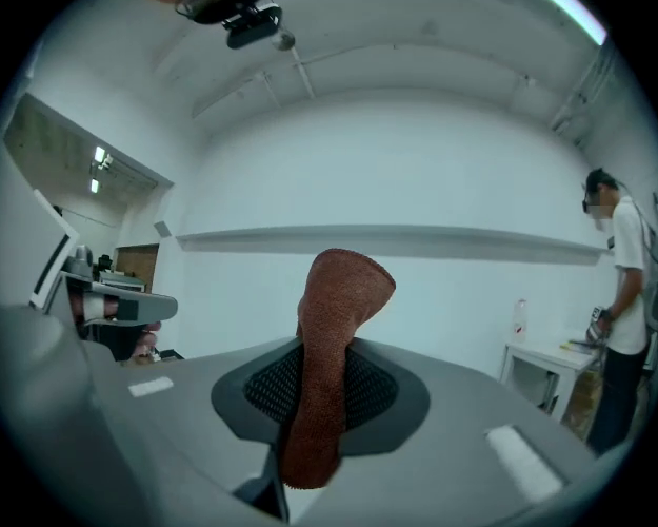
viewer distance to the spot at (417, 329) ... 83.7 cm
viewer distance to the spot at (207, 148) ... 153.8 cm
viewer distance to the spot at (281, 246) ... 112.6 cm
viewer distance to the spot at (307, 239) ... 108.4 cm
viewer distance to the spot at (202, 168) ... 145.1 cm
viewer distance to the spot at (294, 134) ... 114.3 cm
